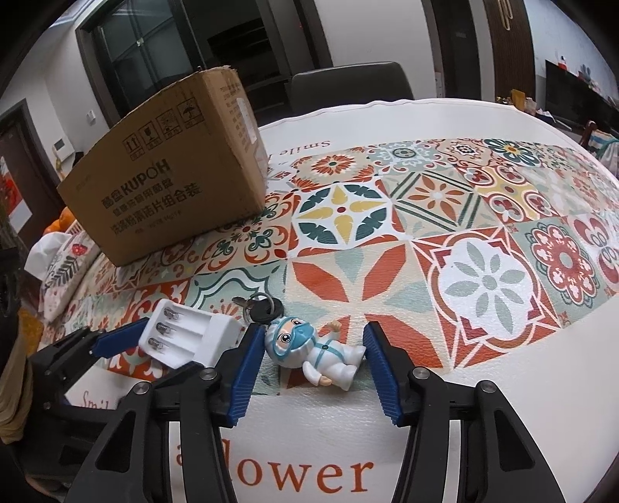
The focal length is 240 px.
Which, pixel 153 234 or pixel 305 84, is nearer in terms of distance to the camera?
pixel 153 234

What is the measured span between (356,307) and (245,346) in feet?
0.228

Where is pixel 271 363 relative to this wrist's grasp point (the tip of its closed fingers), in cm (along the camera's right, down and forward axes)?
(-2.5, 1.8, -0.3)

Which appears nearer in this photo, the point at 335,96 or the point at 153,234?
the point at 153,234

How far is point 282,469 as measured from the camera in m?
0.084

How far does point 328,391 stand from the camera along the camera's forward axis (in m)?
0.109

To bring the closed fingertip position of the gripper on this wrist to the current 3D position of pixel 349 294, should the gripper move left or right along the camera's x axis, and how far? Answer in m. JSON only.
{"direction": "right", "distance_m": 0.021}

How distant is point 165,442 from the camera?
53mm

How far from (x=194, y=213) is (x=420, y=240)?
20.2 cm

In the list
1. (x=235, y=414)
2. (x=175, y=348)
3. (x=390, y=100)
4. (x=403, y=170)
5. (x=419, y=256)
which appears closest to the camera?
(x=235, y=414)

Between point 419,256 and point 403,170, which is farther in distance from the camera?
point 403,170

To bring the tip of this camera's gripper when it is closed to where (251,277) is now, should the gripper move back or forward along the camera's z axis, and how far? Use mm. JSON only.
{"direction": "forward", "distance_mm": 45}

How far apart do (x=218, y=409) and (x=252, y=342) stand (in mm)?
39

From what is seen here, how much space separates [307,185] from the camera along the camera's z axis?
0.799 ft

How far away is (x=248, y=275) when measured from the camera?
0.176 m

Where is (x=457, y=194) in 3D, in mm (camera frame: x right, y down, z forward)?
(131, -65, 180)

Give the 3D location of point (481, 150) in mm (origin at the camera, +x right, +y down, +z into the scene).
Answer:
(222, -154, 229)

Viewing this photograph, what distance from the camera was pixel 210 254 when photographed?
0.206 meters

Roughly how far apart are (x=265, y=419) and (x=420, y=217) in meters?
0.175

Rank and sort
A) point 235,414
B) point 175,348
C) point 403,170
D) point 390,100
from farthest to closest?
point 390,100, point 403,170, point 175,348, point 235,414

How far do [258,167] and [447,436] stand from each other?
10.10 inches

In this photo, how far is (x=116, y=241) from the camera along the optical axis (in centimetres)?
21.2

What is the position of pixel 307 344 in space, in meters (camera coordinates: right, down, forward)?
(-0.003, 0.036, 0.107)

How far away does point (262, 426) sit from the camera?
102 millimetres

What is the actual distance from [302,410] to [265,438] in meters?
0.025

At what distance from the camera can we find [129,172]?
0.159m

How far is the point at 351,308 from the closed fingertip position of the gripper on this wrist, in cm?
2.6
